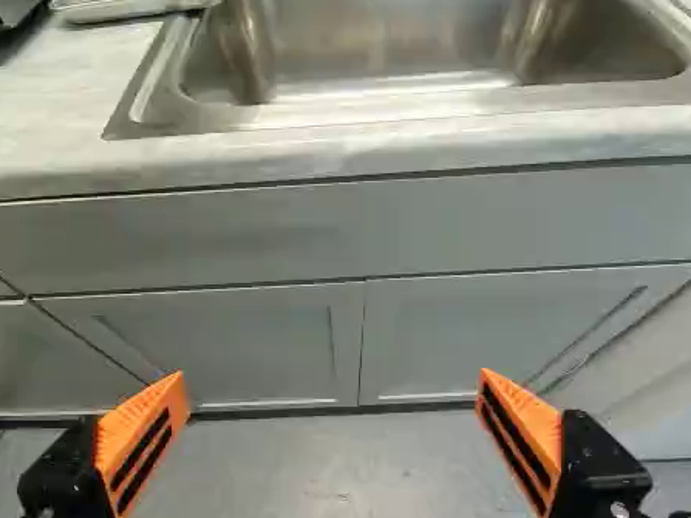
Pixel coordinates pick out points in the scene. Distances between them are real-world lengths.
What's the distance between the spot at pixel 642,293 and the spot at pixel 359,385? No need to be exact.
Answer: 52 cm
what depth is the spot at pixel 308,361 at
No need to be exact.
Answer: 68 cm
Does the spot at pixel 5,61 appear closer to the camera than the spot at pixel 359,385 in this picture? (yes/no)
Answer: yes
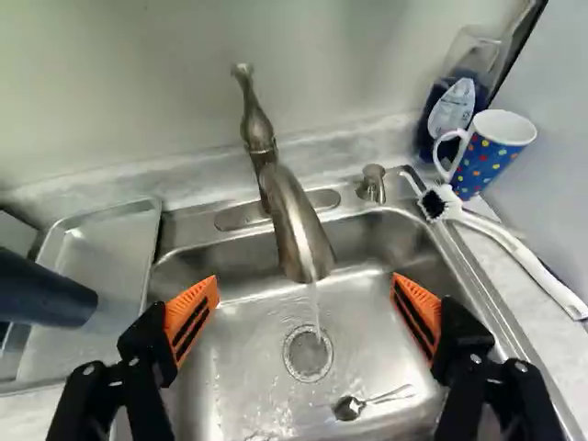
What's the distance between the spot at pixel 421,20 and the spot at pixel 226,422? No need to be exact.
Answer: 79 cm
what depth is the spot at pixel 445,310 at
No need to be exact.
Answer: 12 cm
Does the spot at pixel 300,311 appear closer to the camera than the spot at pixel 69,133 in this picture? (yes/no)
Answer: no
